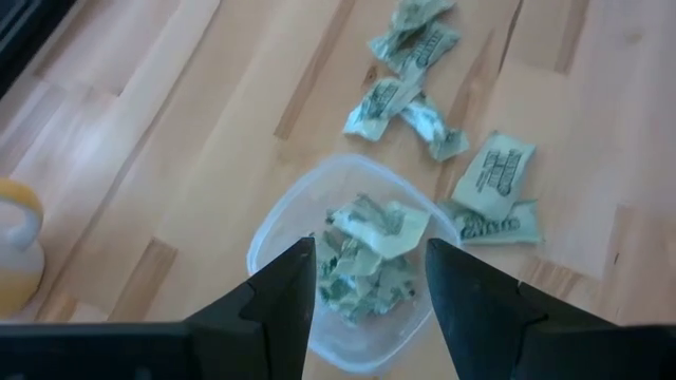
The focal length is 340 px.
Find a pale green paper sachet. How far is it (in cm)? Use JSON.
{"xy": [391, 94], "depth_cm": 22.2}
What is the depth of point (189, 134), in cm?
24.7
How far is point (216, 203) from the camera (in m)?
0.229
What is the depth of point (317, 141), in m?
0.235
